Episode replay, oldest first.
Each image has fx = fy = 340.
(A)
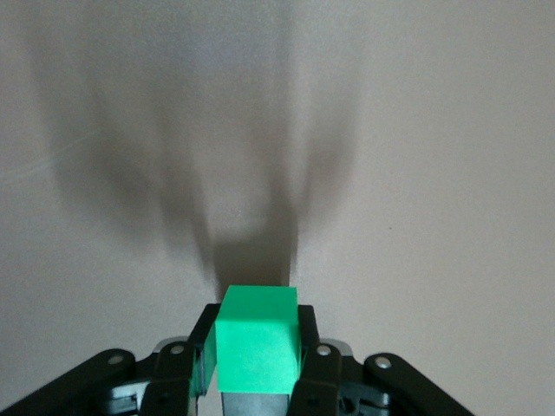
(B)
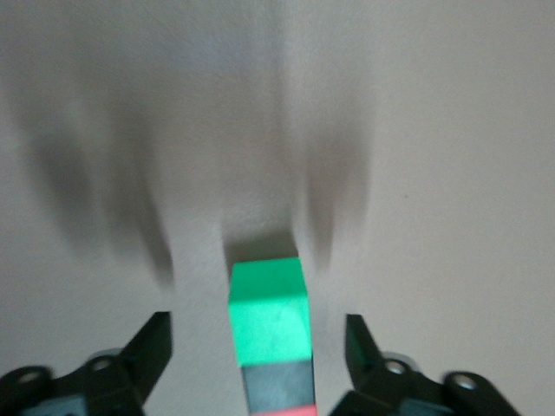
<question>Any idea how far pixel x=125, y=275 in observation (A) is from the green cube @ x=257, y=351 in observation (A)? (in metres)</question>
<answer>0.091 meters</answer>
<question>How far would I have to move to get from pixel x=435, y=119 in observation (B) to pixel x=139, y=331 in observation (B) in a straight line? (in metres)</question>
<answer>0.162 meters</answer>
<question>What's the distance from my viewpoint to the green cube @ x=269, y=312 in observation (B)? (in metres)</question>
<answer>0.136 meters</answer>
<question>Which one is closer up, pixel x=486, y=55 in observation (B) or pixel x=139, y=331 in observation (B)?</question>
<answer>pixel x=139, y=331 in observation (B)</answer>
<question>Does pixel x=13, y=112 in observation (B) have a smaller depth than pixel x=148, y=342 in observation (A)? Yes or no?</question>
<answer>yes</answer>
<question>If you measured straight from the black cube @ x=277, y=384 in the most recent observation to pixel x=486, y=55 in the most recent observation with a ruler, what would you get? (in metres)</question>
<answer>0.177 meters</answer>
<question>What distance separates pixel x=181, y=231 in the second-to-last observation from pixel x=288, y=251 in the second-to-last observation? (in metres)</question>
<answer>0.057 meters</answer>
